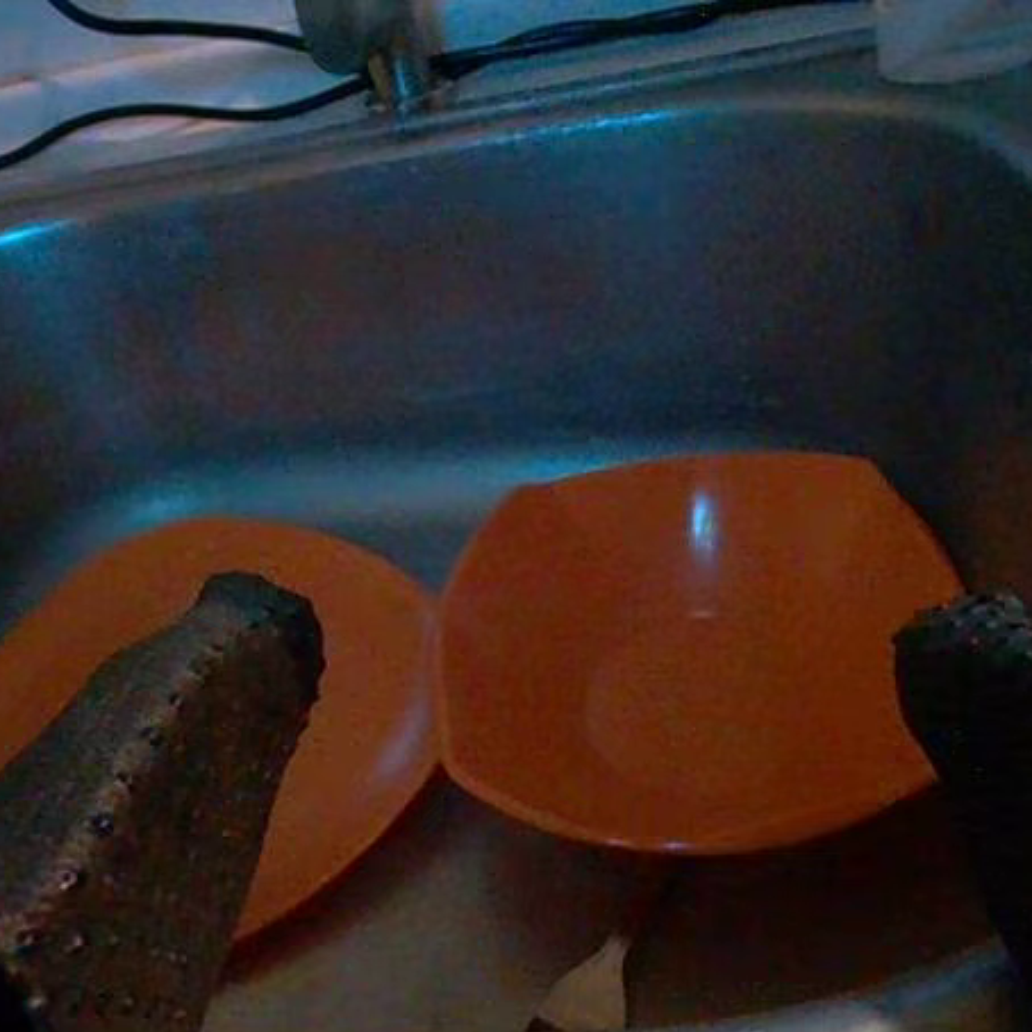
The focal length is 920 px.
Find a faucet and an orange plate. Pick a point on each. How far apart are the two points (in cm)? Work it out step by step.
Faucet: at (355, 35), depth ≈ 36.6 cm
Orange plate: at (669, 658), depth ≈ 35.2 cm
Difference across the image ≈ 27.8 cm
Depth difference = 36.6 − 35.2 = 1.4 cm
Total distance = √(difference across the image² + depth difference²) = √(27.8² + 1.4²) = 27.8 cm
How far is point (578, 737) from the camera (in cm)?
33.5
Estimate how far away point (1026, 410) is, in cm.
24.9
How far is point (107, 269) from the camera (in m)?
0.412
